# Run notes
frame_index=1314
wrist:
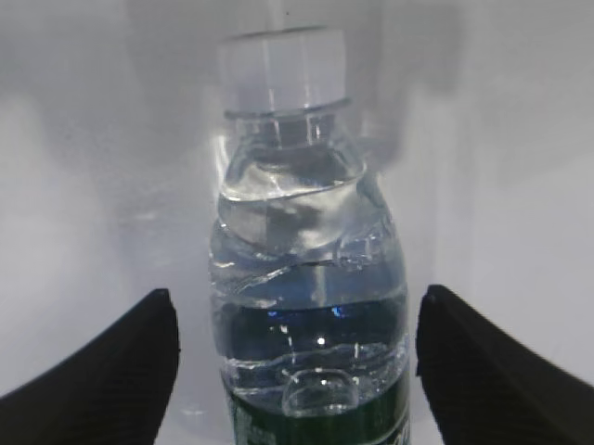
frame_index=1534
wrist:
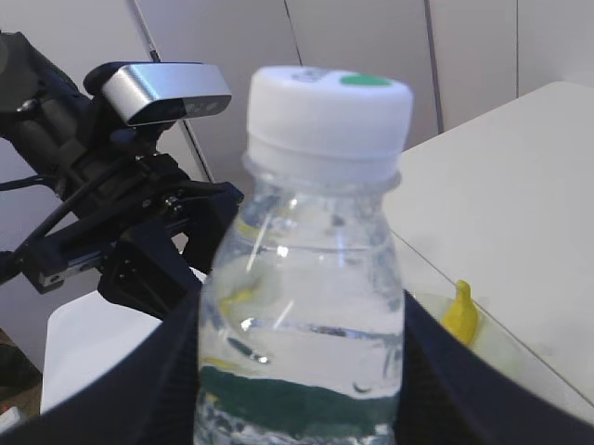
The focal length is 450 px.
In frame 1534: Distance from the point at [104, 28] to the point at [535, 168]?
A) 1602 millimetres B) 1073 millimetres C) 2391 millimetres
B
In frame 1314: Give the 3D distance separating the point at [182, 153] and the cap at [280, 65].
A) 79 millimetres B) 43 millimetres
B
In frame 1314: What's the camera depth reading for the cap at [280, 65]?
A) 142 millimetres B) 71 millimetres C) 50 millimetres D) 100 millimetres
A
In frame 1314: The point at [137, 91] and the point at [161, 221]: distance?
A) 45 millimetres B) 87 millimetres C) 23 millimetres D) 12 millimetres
A
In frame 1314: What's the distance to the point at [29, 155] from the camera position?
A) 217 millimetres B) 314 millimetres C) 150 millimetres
C
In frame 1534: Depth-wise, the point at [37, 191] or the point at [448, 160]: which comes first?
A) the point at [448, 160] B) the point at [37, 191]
A
